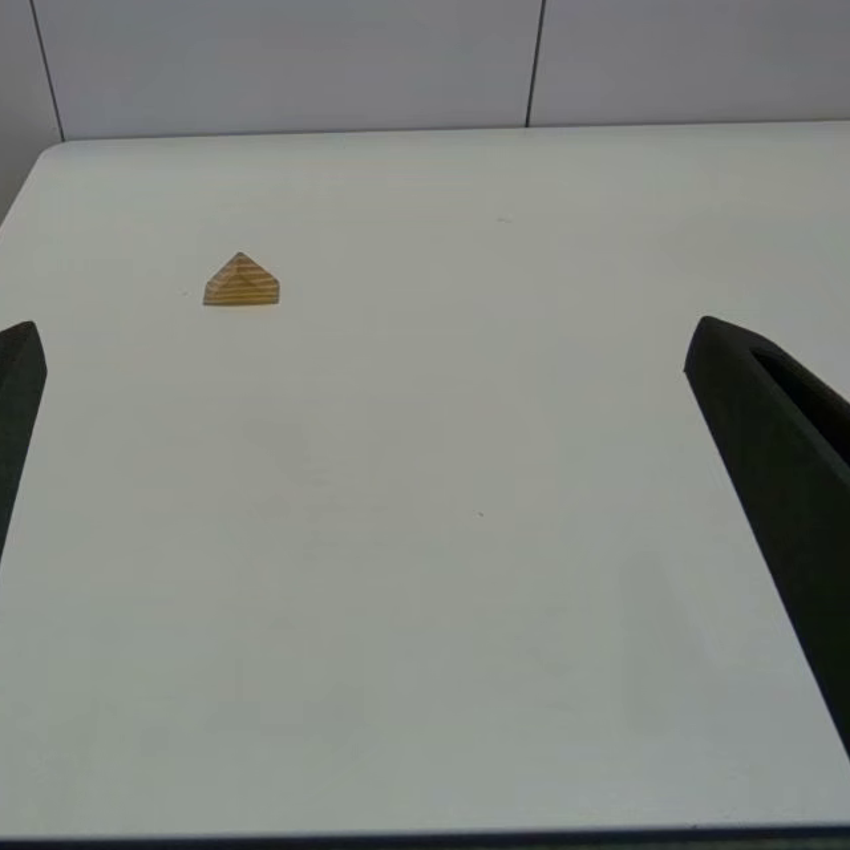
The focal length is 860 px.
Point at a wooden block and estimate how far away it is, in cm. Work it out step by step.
Pixel: (241, 287)
Edges: (210, 278), (275, 278)
Apparent span = 275 - 210 = 65 px
Real span ≈ 4.3 cm
Depth = focal length · real span / apparent span = 860 · 4.3 / 65 = 56.9 cm
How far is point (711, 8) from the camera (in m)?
0.666
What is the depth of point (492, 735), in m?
0.329
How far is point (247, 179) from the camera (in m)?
0.666
